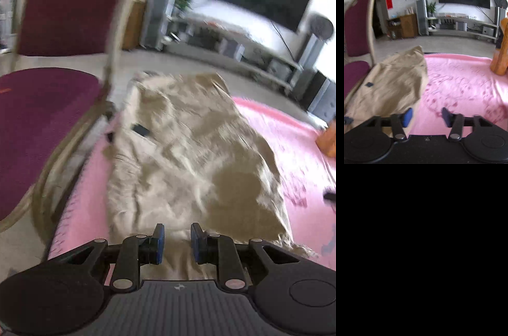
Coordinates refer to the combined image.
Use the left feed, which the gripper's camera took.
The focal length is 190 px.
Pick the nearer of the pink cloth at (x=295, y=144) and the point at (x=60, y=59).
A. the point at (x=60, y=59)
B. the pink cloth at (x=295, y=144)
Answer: B.
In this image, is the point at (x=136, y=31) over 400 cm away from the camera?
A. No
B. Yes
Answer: A.
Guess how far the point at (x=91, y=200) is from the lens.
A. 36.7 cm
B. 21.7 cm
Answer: B.
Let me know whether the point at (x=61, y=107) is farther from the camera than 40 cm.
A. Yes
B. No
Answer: B.
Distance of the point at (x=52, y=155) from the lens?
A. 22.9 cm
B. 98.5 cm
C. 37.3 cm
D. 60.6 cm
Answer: A.
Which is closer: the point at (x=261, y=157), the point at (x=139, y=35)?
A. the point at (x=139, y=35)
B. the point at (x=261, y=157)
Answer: B.
